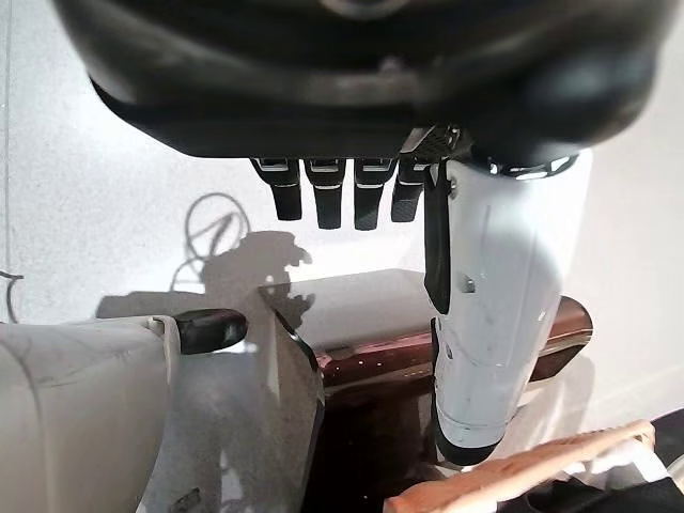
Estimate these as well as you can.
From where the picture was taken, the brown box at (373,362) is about 9.3 in away.
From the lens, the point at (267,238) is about 22.9 in away.
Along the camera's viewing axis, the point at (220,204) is 22.2 in out.
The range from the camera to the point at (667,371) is 32.9 in.
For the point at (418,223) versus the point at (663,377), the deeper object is the point at (663,377).
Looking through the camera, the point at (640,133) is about 36.0 in away.
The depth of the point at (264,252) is 22.7 in.
